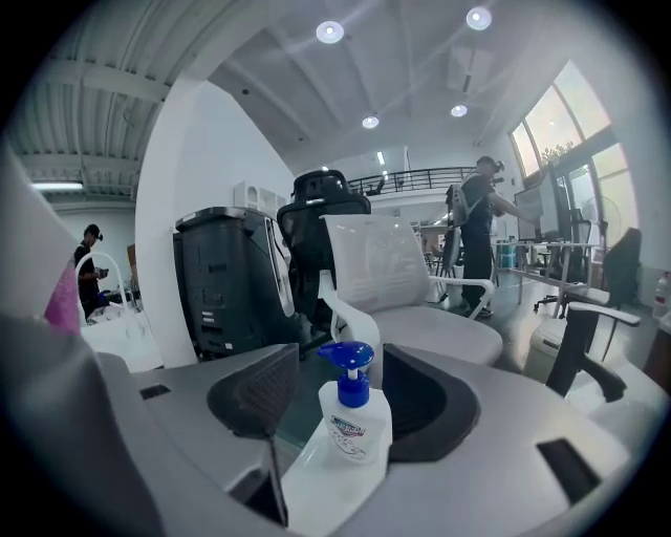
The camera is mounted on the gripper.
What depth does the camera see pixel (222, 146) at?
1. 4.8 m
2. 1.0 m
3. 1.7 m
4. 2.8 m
3
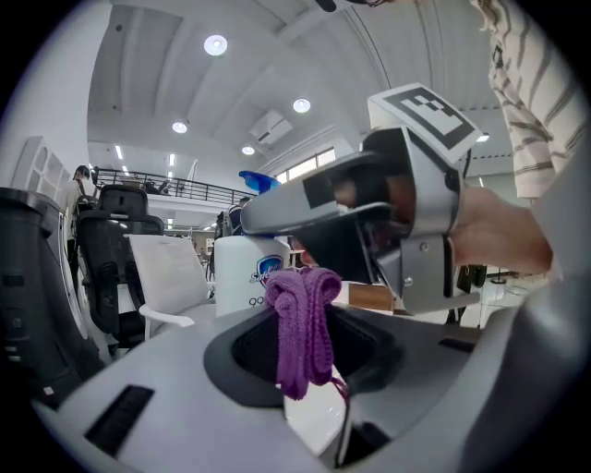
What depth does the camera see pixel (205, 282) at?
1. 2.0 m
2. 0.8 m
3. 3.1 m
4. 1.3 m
2
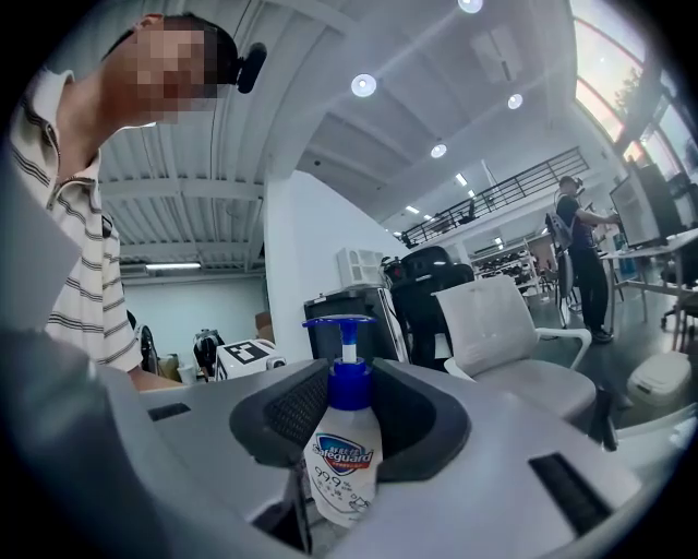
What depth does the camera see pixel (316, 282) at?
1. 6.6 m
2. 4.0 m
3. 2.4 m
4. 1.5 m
3
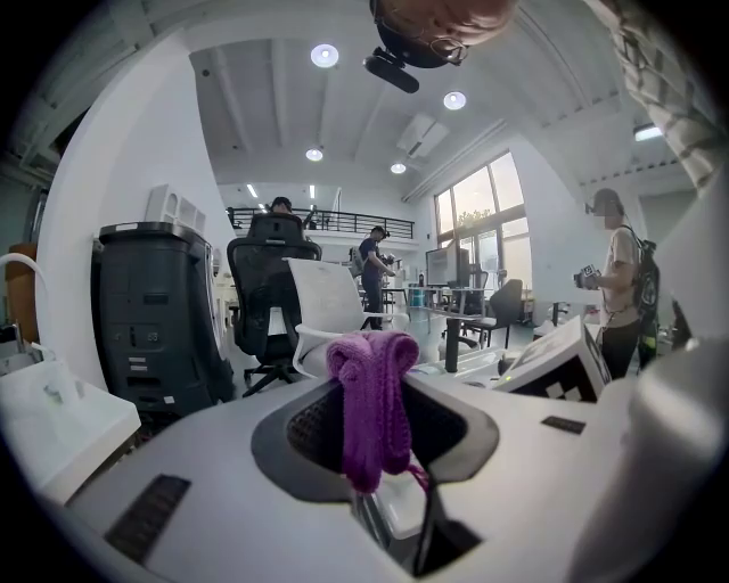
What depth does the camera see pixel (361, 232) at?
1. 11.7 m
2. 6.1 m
2
